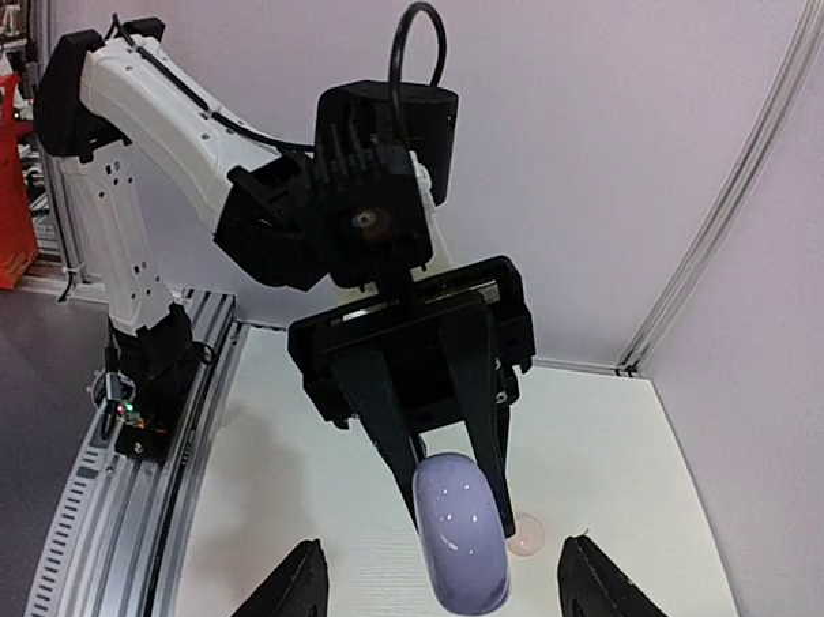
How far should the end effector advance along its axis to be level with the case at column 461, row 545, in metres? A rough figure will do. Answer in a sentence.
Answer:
Moving straight along its axis, the tool tip reaches the level of the case at column 461, row 545 after 0.01 m.
